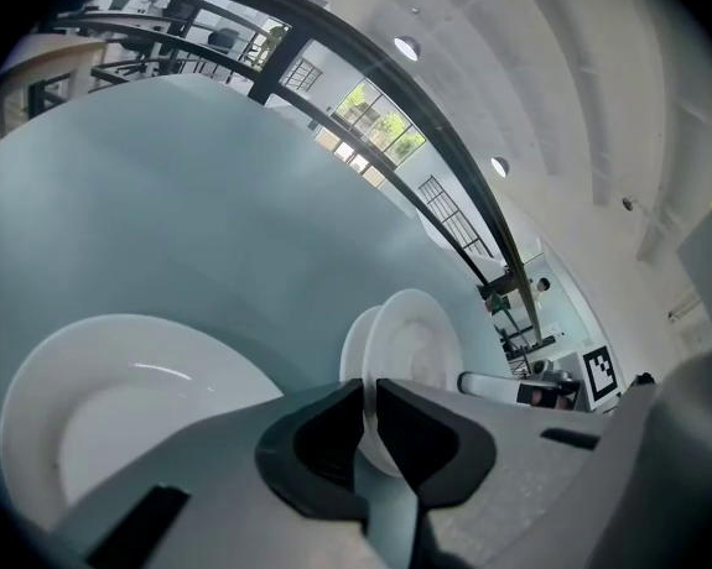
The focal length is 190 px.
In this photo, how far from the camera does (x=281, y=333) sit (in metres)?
0.115

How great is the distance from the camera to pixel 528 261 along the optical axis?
4.050 metres

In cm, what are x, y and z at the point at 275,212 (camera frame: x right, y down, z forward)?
(-7.6, -6.8, 16.5)

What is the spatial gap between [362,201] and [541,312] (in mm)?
6085

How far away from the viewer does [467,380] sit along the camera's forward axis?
0.156m

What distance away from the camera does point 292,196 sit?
0.636ft

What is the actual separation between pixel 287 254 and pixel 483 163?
6842 mm

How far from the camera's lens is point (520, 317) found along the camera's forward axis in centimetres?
412.3

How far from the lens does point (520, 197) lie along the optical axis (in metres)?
3.626

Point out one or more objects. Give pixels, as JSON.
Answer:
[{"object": "held plate", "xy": [417, 343]}]

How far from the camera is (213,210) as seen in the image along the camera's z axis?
0.120 metres

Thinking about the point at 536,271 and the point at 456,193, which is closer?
the point at 536,271

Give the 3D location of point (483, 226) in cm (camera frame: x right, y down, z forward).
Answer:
(353.9, -163.6, 448.3)

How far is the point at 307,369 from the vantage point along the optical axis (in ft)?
0.379

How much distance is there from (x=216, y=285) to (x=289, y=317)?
0.051 m

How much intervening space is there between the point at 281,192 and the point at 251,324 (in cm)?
14.7

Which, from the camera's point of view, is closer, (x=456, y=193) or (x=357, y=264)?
(x=357, y=264)
